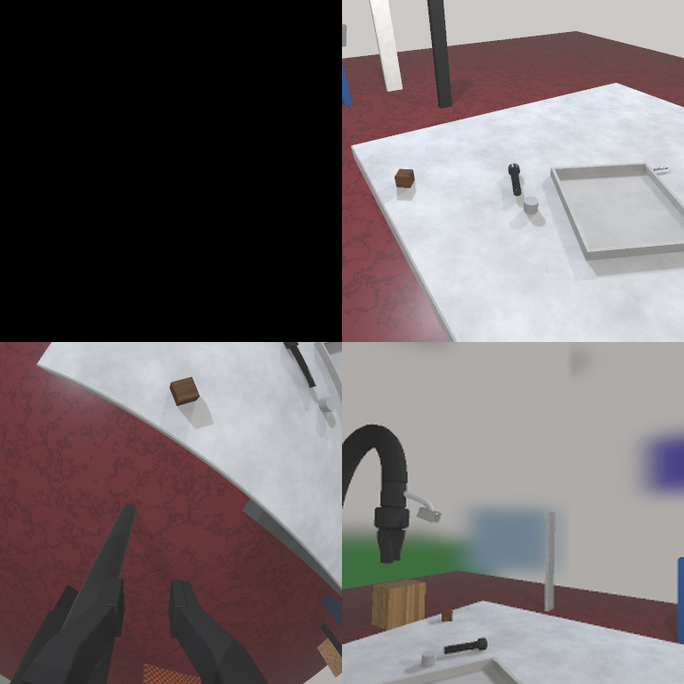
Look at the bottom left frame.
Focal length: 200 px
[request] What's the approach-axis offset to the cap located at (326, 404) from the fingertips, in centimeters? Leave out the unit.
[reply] 9.5
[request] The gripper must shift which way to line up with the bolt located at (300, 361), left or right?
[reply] right
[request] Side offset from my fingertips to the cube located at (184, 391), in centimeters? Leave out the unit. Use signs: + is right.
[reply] 3.3
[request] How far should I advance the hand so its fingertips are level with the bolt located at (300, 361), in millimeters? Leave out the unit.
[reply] 100
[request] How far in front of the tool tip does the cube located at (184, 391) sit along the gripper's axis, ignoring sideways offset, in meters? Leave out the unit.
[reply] 0.093
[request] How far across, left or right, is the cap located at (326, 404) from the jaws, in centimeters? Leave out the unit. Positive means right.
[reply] 22.1
